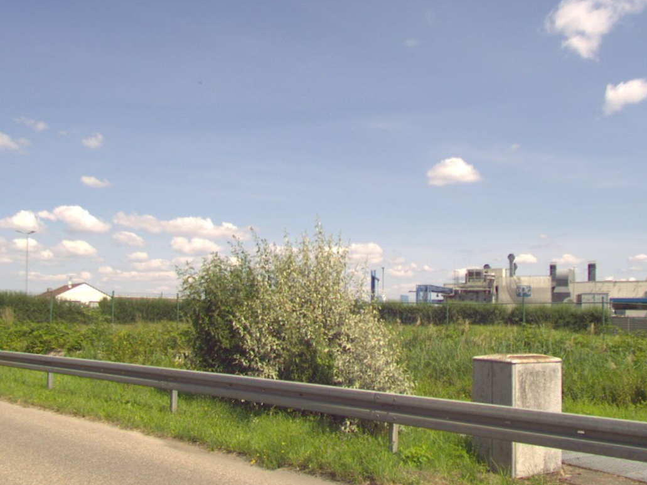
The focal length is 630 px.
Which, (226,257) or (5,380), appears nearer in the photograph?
(226,257)

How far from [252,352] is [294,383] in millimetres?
2051

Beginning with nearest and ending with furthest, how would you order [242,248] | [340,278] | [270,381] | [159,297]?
[270,381]
[340,278]
[242,248]
[159,297]

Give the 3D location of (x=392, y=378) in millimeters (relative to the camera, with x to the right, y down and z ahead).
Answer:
(817, 1557, 7323)

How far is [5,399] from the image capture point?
36.2 feet

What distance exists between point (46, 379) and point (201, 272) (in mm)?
4707

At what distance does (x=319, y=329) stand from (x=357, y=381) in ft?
4.64

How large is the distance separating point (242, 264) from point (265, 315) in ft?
4.50

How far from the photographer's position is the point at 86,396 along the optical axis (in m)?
11.0

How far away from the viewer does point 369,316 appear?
29.6 ft

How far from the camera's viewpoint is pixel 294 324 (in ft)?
27.8

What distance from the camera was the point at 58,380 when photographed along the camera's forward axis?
1252cm

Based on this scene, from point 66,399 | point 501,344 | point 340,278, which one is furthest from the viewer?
point 501,344

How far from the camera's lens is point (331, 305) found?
9.24m

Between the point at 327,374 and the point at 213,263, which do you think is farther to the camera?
the point at 213,263

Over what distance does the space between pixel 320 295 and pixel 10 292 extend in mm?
33073

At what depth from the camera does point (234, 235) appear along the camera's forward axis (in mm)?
10080

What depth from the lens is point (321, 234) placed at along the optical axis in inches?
373

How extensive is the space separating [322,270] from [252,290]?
1975mm

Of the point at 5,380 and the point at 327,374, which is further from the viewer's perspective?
the point at 5,380

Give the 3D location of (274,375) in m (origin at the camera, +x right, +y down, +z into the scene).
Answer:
(-0.65, 1.72, 8.24)

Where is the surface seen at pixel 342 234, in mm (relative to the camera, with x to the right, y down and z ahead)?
(297, -119, 9779)

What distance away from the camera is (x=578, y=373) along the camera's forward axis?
18299 mm
